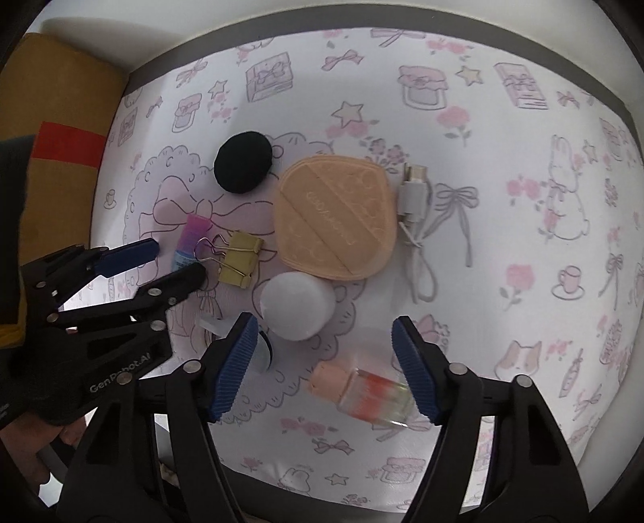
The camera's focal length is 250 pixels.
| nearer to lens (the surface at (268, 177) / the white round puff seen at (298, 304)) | the white round puff seen at (298, 304) |
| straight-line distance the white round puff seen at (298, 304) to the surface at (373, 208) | 2.3 inches |
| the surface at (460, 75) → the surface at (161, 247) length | 10.1 inches |
